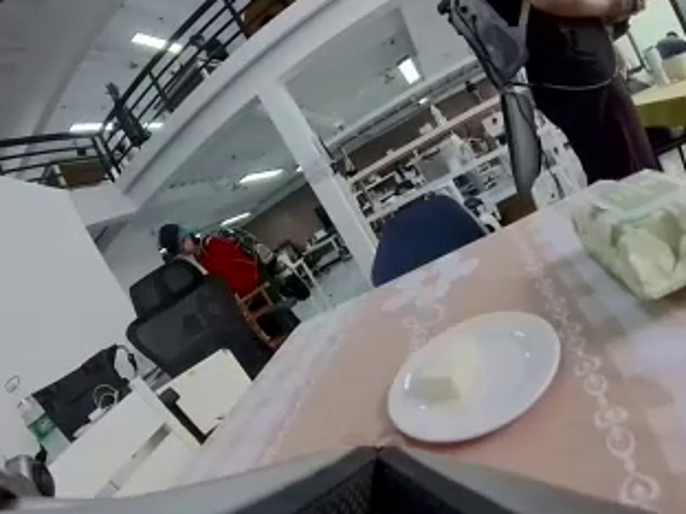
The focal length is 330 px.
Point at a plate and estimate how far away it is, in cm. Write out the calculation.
Position in the image: (476, 374)
Endpoints: (393, 419), (558, 336)
Size in pixels = √((558 − 393)² + (419 − 336)²) = 185 px
Actual size ≈ 14.6 cm
Distance from the camera = focal length × actual size / size in pixels = 330 × 14.6 / 185 = 26.0 cm
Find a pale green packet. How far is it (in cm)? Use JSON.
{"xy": [669, 231], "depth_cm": 19.0}
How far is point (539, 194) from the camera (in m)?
2.859
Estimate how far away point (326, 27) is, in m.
2.480
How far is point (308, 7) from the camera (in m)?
2.388
